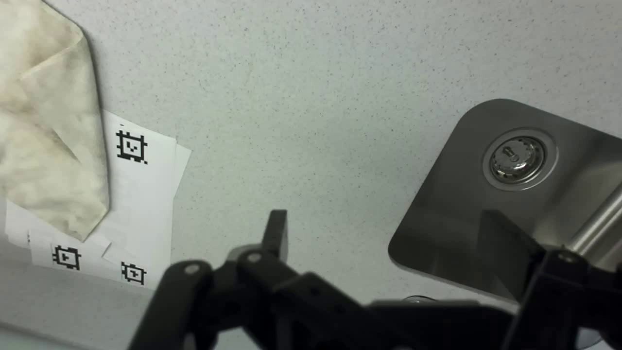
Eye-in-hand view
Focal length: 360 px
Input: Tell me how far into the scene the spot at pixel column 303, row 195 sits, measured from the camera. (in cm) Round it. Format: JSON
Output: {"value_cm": 47}
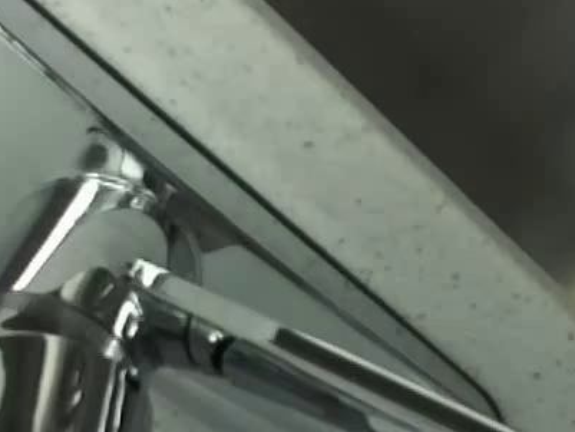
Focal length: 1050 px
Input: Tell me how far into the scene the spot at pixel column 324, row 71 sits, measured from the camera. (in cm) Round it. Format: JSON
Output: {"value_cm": 25}
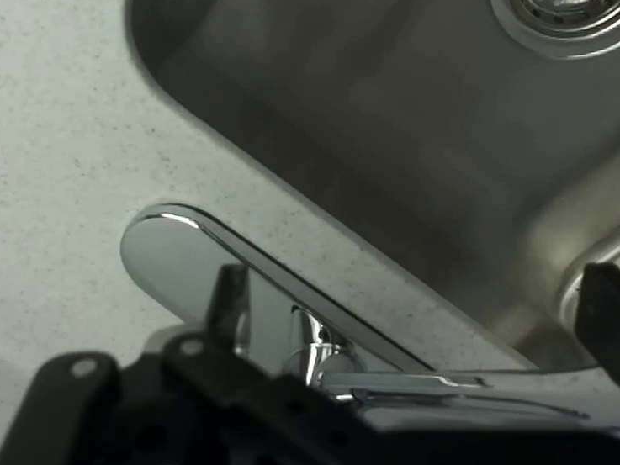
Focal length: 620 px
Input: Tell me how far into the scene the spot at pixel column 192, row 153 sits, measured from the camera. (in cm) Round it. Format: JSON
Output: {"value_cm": 29}
